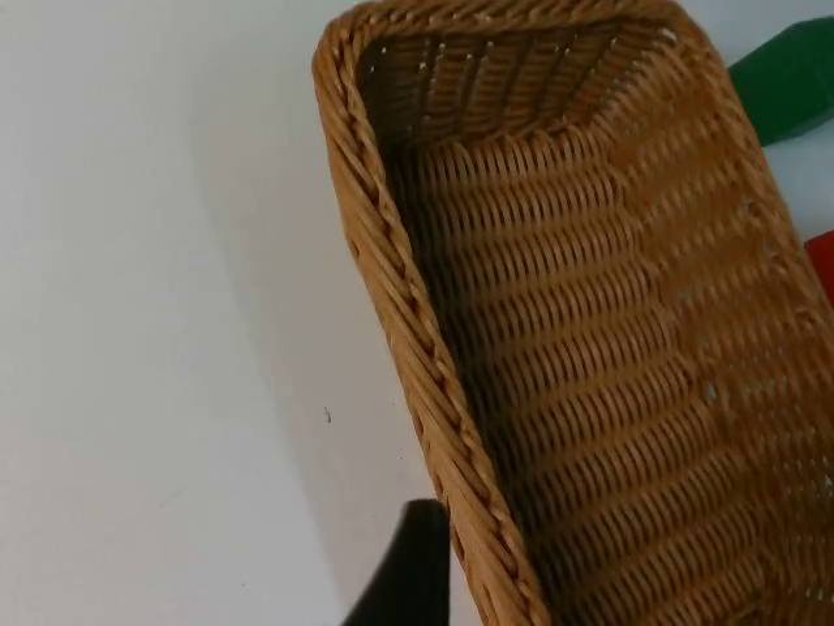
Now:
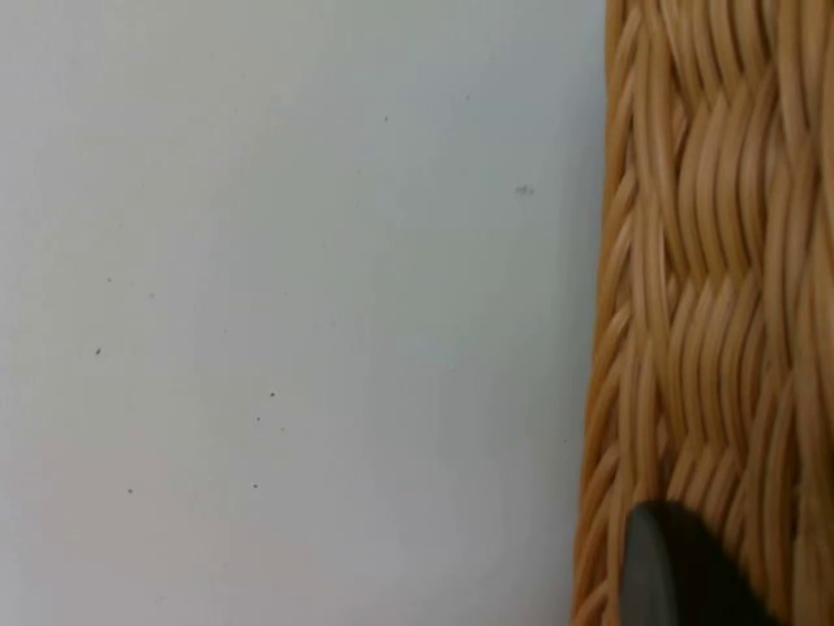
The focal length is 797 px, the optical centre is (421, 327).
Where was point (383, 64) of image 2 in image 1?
[180, 586]
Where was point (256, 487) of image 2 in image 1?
out of view
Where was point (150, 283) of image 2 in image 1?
out of view
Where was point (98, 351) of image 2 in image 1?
out of view
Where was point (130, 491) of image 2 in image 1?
out of view
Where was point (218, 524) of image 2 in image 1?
out of view
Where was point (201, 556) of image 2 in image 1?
out of view
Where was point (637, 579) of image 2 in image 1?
on the gripper
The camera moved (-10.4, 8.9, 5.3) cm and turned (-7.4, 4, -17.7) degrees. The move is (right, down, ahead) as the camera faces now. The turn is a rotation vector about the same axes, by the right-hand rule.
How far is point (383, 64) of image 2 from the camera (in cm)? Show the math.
Match in image 1: (180, 586)
Lens distortion: small
With the camera's turn undone = (180, 586) rotated by (7.4, -4, 17.7) degrees = (74, 390)
Shift in y = 390 - 64 = 326 px
Pixels from centre = 390 - 327 = 63 px
Depth = (focal length * move down - pixels from centre * move ahead) / shift = (797 * 8.9 - 63 * 5.3) / 326 = (7093.3 - 333.9) / 326 = 6759.4 / 326 = 20.7 cm
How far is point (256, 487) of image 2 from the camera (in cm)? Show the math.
Match in image 1: out of view, so can't triangulate
Depth by eye: about 19.0 cm
